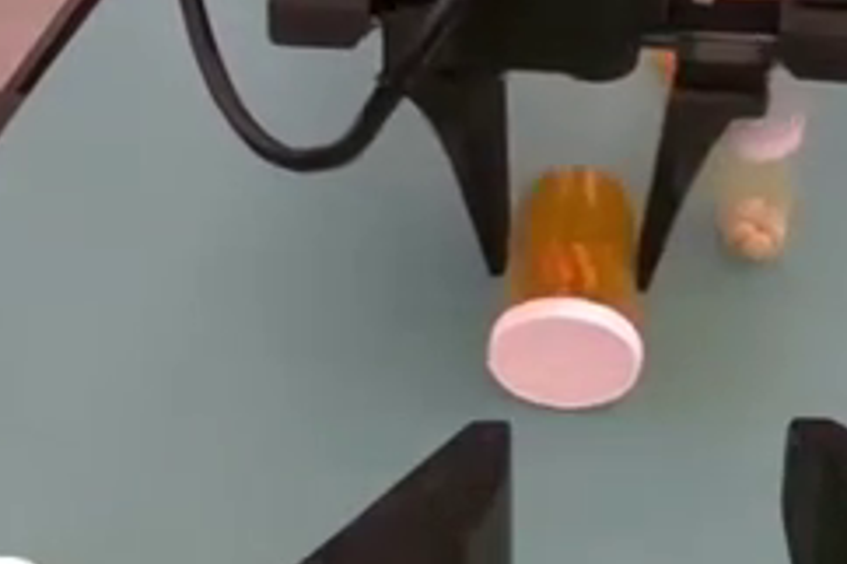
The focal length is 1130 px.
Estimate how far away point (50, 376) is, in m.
0.350
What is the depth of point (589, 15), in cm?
26.8
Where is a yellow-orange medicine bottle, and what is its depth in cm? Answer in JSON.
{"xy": [568, 331], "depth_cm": 32.6}
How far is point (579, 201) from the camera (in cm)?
35.4
